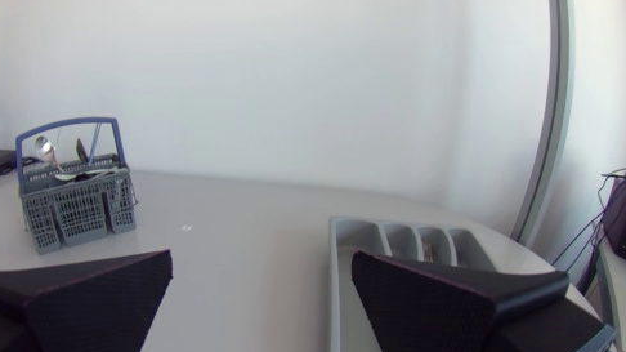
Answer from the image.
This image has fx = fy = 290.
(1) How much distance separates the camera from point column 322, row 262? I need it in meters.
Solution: It's roughly 0.47 meters from the lens.
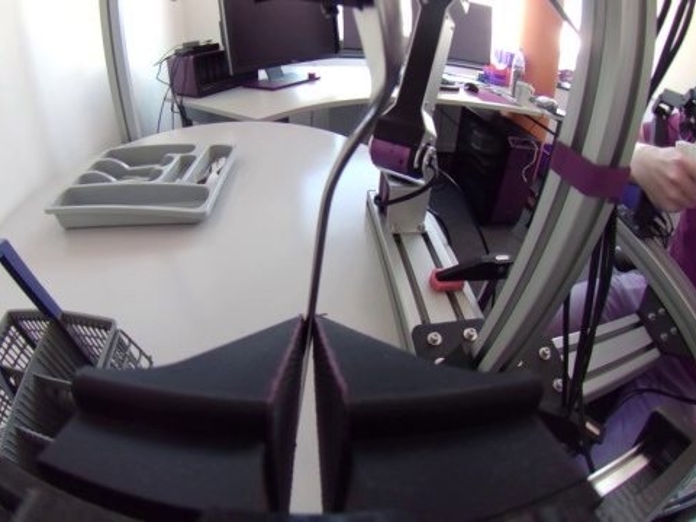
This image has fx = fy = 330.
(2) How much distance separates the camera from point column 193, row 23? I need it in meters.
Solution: It's roughly 1.57 meters from the lens.
